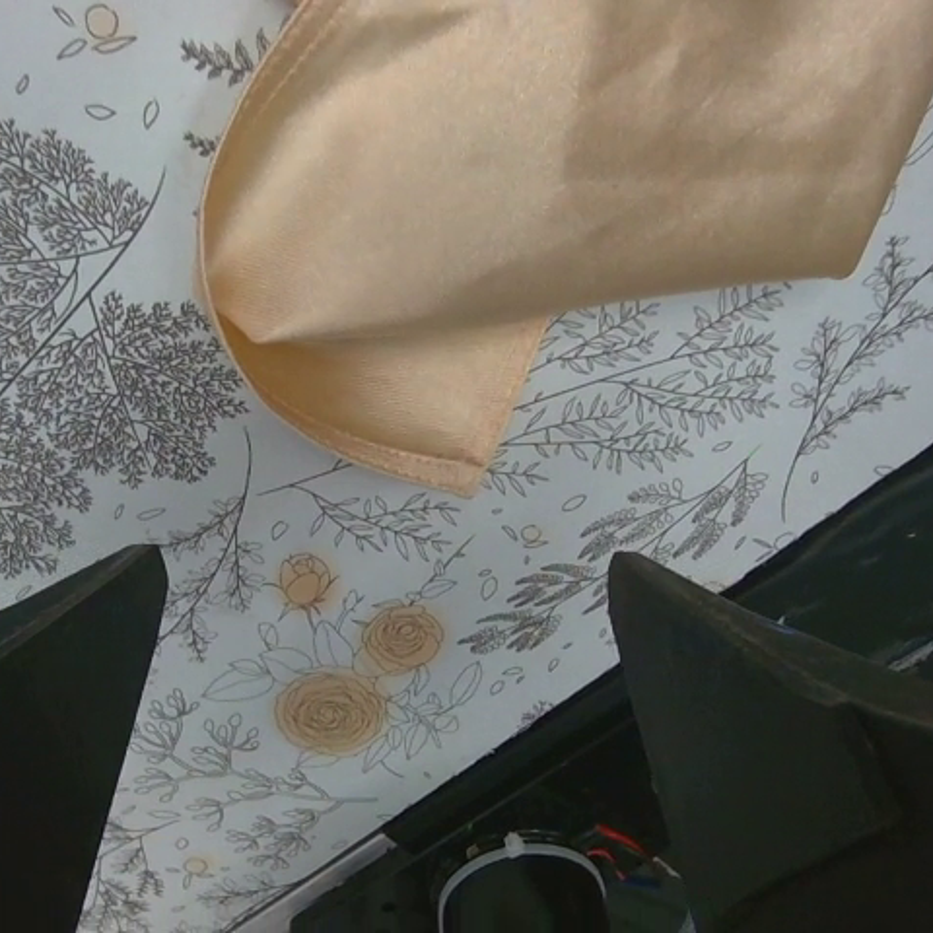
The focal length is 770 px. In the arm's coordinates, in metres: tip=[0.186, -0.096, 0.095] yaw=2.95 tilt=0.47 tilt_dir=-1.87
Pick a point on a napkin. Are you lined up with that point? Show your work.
Napkin: at (442, 175)
Going straight down, the gripper lands at: (374, 451)
Gap right in the picture: about 0.014 m
Gap up in the picture: about 0.070 m
Picture right, in the arm's axes = (cos(yaw), sin(yaw)) = (cos(2.95), sin(2.95)) = (-0.982, 0.190)
Picture up, in the arm's axes = (-sin(yaw), cos(yaw)) = (-0.190, -0.982)
Move = gap right * picture right + gap up * picture up = 0.014 * (-0.982, 0.190) + 0.070 * (-0.190, -0.982) = (-0.027, -0.066) m
Target = tip + move = (0.186, -0.096) + (-0.027, -0.066) = (0.159, -0.162) m
Length of the move = sqrt((-0.027)^2 + (-0.066)^2) = 0.071 m
Lined up (within 0.02 m)? 0.071 >= 0.02, so no
